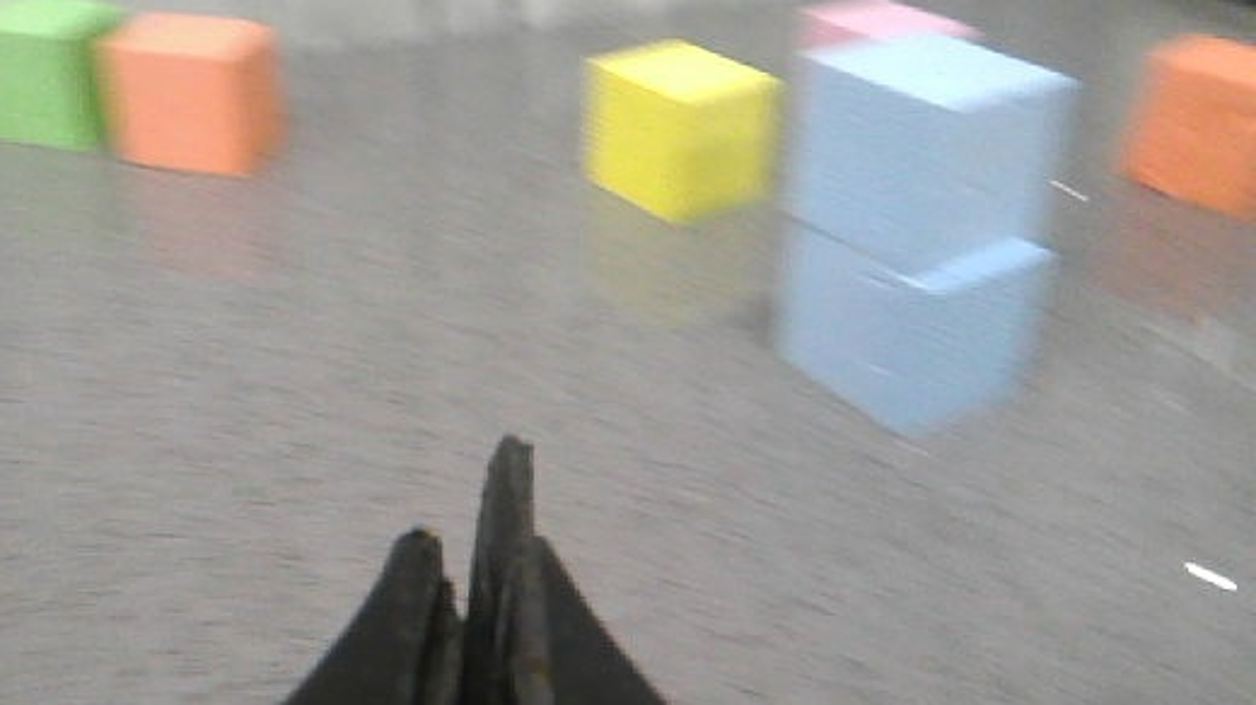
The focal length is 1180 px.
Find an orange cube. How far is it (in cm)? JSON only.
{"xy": [189, 83], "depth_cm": 57.3}
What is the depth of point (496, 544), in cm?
11.6
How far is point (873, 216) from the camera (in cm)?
39.7
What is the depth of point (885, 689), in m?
0.32
